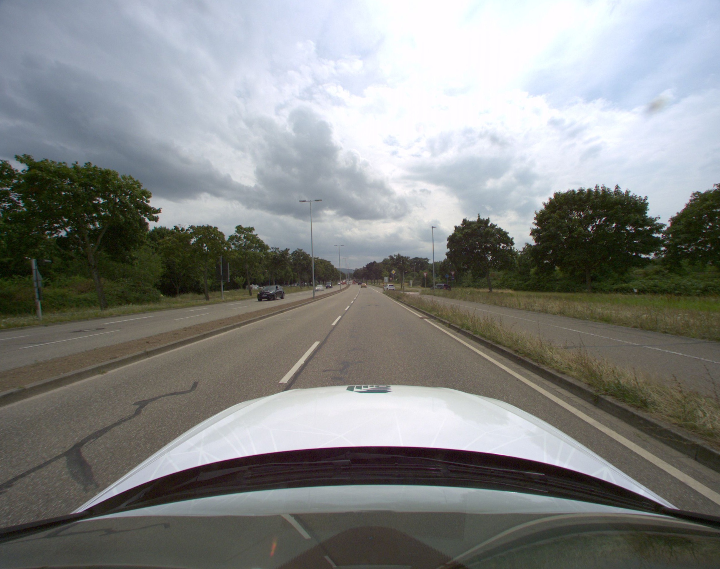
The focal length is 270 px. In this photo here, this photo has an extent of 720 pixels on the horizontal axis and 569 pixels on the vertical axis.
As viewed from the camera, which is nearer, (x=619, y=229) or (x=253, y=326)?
(x=253, y=326)

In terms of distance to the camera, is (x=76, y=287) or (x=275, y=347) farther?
(x=76, y=287)

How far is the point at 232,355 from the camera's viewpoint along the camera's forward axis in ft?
19.2

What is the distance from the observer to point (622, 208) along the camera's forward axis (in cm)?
2637

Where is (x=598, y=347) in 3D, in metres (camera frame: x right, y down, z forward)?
(4.65, 1.27, 5.37)

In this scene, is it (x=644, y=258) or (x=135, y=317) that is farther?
(x=644, y=258)

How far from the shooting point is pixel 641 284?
163 ft

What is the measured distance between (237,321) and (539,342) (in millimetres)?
9848

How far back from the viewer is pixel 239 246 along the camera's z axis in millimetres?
39812

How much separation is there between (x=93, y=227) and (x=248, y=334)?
22.6 metres

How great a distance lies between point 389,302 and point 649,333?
16.0 m

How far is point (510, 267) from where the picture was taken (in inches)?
1500

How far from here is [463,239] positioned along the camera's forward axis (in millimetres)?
40817

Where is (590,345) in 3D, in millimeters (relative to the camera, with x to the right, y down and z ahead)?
(4640, 1274, 5549)

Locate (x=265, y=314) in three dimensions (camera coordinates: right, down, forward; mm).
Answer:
(-4668, 1470, 12647)

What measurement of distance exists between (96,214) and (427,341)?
87.0 feet

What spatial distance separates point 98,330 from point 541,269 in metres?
39.8

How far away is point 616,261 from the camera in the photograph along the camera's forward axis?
89.7 ft

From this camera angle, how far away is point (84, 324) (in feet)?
46.5

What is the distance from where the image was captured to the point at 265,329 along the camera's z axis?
9431 mm

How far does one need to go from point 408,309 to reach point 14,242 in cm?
2245

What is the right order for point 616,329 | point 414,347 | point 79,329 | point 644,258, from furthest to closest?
point 644,258, point 79,329, point 616,329, point 414,347

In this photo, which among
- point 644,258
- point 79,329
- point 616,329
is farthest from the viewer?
point 644,258
